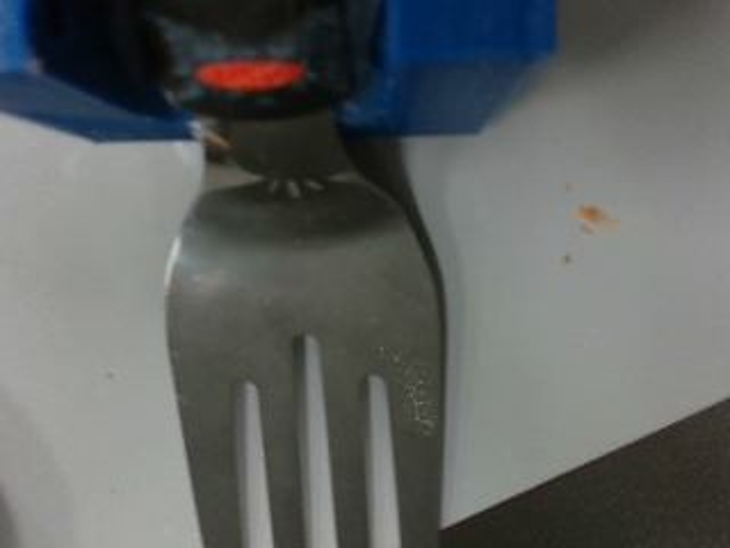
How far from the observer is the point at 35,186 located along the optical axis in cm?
10.4

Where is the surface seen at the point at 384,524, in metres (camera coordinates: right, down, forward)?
(0.002, 0.046, 0.126)

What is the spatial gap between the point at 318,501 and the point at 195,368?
1.33 inches

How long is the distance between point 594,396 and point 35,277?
0.301ft

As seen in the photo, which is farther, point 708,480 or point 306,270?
point 708,480

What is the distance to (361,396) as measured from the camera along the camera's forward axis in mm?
115

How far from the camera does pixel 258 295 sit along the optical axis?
0.106 metres

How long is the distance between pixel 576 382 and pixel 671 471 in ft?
0.085

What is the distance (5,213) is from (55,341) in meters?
0.022

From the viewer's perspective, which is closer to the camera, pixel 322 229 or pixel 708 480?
pixel 322 229

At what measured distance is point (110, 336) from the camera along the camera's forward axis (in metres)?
0.113

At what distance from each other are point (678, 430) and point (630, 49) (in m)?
0.064

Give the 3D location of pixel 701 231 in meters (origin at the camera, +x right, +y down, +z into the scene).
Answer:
(0.049, -0.006, 0.107)

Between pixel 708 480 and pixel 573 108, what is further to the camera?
pixel 708 480

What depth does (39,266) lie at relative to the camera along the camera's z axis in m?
0.108

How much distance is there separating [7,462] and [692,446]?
11.8 centimetres

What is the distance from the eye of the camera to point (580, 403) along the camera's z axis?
4.63 inches

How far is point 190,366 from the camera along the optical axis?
11.1 cm

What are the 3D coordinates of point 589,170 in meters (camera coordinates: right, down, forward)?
(0.032, -0.015, 0.103)

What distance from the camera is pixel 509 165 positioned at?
0.103 metres

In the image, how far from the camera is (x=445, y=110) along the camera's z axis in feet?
0.232
